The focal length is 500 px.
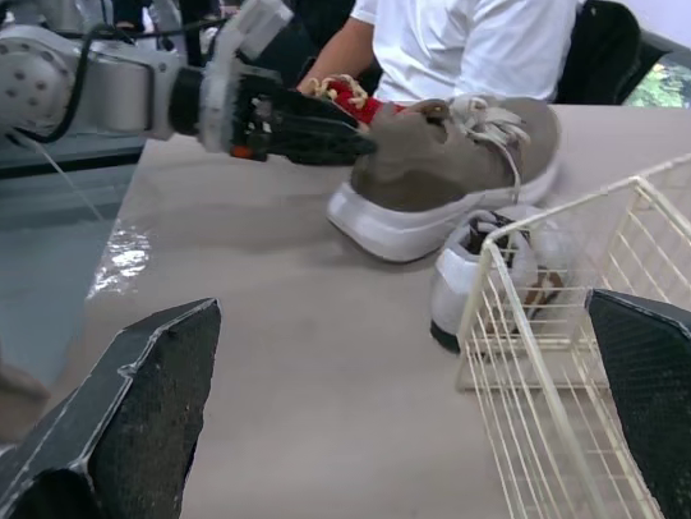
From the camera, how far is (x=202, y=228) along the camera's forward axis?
0.407 meters

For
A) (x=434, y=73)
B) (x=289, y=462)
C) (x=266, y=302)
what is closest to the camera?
(x=289, y=462)

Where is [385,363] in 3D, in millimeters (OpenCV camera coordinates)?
(24, 63, 300)

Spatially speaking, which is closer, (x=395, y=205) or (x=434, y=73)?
(x=395, y=205)

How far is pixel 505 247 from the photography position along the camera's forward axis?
0.250 meters

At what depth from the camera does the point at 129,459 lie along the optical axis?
0.065m

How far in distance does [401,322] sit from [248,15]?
8.91 inches

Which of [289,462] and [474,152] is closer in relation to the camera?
[289,462]

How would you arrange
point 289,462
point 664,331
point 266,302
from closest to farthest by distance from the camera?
point 664,331, point 289,462, point 266,302

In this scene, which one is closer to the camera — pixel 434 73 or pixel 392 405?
pixel 392 405

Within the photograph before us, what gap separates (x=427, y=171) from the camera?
366 mm

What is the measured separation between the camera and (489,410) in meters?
0.273

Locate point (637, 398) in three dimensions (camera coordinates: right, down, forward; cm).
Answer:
(5.0, 2.4, 8.2)

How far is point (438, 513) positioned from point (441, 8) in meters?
0.806

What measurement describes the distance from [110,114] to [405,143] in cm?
20.8

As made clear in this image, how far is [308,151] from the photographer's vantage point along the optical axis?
363mm

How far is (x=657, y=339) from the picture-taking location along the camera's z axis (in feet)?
0.251

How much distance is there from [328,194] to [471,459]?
26.8cm

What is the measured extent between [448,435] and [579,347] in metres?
0.105

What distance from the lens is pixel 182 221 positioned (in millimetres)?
413

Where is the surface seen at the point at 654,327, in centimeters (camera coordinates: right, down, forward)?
(5.0, 1.1, 7.7)

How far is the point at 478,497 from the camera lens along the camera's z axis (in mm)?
235

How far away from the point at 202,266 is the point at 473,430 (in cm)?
22.0
